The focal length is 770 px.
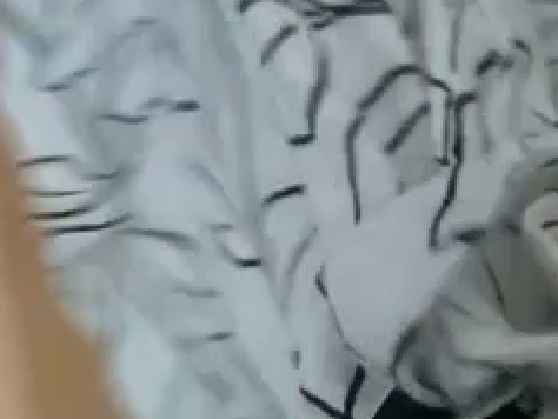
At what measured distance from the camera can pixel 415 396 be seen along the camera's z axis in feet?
0.304

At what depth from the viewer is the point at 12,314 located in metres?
0.258

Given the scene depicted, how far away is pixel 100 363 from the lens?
24.3 centimetres

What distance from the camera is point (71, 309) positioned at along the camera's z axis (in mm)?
251

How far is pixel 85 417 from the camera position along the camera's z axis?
240 millimetres

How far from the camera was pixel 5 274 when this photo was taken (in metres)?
0.262

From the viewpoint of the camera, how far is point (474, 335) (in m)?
0.091

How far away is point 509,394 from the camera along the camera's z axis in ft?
0.303

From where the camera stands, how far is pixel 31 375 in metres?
0.250
